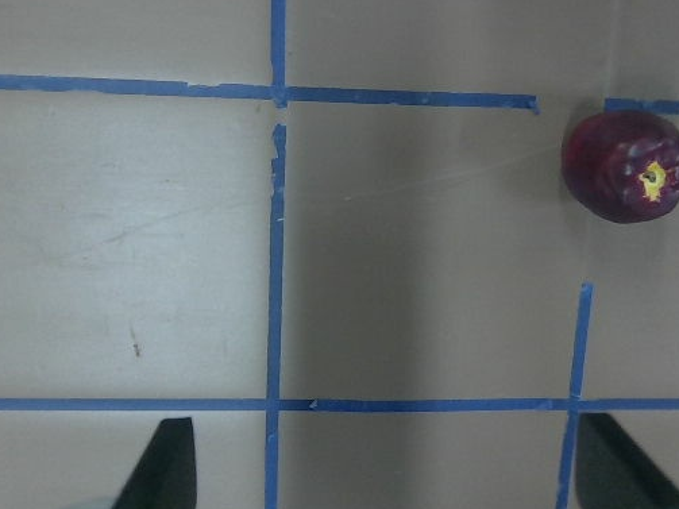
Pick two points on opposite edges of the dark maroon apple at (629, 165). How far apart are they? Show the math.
Real size: about 7.3 cm
Endpoints: (629, 111), (629, 222)
Apparent size = 222 - 111 = 111 px
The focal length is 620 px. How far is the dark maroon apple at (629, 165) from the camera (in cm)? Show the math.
Distance = focal length * real size / apparent size = 620 * 7.3 / 111 = 40.8 cm
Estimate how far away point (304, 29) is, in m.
0.429
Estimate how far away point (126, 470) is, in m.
0.487
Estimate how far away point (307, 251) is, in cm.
46.1
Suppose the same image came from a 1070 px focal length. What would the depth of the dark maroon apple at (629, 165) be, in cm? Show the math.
Distance = focal length * real size / apparent size = 1070 * 7.3 / 111 = 70.4 cm
